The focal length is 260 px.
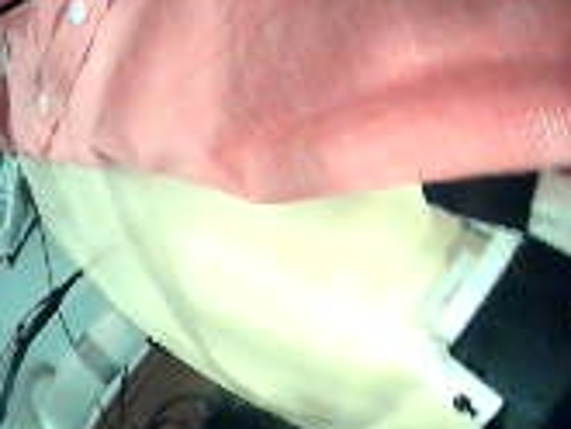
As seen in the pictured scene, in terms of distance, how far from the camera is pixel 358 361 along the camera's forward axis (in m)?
0.122

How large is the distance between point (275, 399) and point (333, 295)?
218 mm

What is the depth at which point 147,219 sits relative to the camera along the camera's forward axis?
15.9 cm

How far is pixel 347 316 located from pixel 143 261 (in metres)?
0.167

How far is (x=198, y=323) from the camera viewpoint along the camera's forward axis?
0.210m

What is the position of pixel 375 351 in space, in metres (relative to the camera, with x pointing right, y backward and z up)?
(0.039, -0.109, -0.066)

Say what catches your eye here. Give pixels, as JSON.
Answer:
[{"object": "shirt", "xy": [423, 39]}]

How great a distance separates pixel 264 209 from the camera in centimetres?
9.8

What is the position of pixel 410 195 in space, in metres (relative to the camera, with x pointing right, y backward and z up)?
(0.033, -0.065, 0.006)

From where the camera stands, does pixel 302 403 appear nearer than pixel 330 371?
No

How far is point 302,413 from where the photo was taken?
0.768 feet

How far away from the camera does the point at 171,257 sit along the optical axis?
6.53 inches

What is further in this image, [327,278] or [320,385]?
[320,385]

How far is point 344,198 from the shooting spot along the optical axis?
0.254 ft

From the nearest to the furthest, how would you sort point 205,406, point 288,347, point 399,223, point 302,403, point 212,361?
point 399,223
point 288,347
point 302,403
point 212,361
point 205,406

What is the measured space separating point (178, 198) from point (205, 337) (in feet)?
0.490

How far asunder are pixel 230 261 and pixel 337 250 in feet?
0.201

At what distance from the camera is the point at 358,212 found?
7.7 centimetres
